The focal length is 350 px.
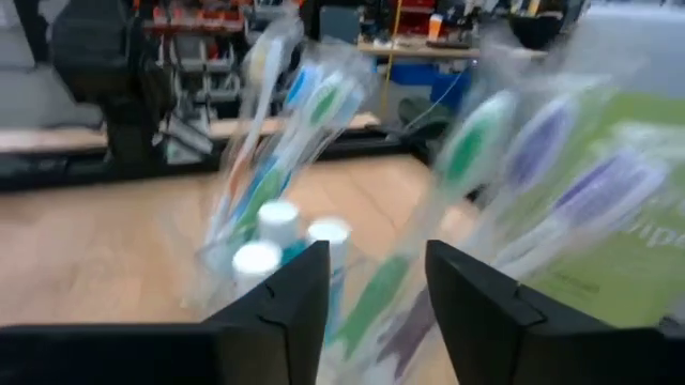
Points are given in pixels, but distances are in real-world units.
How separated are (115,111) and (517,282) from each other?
0.406 metres

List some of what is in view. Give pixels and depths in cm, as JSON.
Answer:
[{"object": "wrapped toothbrush", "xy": [377, 291], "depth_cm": 14.2}]

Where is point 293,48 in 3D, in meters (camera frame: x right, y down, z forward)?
(-0.033, -0.094, 0.223)

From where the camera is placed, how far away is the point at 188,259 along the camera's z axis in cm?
29.4

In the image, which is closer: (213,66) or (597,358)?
(597,358)

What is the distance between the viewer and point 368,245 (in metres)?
0.331

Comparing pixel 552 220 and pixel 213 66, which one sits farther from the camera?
pixel 213 66

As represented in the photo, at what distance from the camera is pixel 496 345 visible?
0.216 ft

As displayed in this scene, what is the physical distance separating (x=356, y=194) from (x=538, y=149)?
0.327 metres

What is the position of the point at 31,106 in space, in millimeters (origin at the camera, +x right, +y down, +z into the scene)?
(-2403, -676, 2628)

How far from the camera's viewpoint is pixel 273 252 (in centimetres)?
16.8

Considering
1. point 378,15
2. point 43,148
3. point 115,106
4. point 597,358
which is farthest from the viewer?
point 378,15

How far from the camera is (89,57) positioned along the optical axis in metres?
0.311

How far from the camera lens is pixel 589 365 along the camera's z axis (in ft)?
0.145

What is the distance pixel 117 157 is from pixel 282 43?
28.0cm

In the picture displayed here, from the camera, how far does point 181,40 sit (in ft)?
5.703

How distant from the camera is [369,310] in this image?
0.147 meters

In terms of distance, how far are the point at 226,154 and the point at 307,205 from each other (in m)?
0.130
